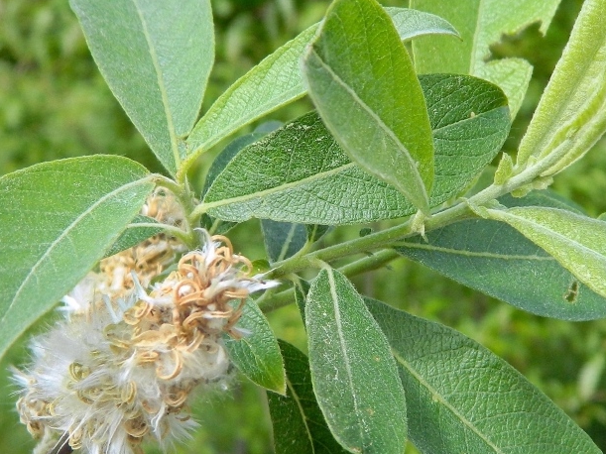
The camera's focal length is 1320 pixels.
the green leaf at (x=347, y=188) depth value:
18 centimeters.
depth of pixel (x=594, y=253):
17 centimeters.
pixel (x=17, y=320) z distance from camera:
15 centimeters.
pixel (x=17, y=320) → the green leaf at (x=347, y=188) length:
5 centimeters.
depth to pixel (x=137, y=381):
18 centimeters.
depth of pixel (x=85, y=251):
16 centimeters.
